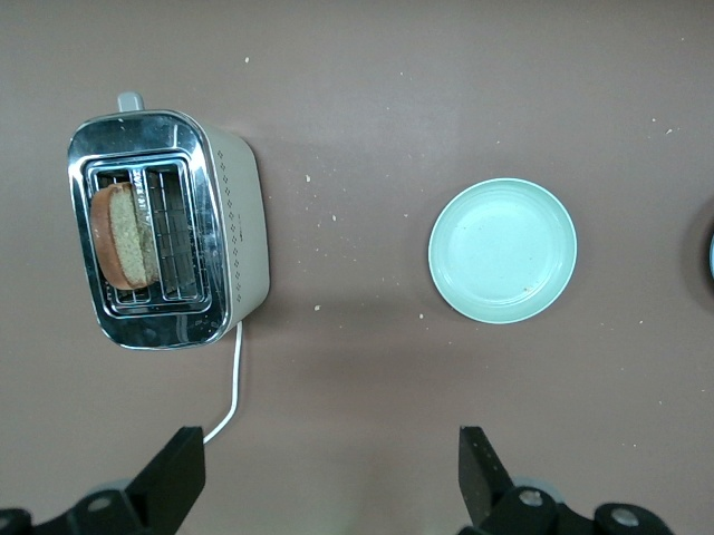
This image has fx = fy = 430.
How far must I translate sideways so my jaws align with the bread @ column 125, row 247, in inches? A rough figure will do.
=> That's 9 inches to the left.
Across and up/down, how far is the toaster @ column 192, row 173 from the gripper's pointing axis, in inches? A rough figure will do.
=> You'd move 6 inches to the left and 5 inches up.
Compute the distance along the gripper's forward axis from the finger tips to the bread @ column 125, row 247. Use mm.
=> 256 millimeters along the approach axis.
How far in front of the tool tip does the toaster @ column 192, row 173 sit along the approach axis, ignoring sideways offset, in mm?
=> Roughly 277 millimeters ahead of the tips.
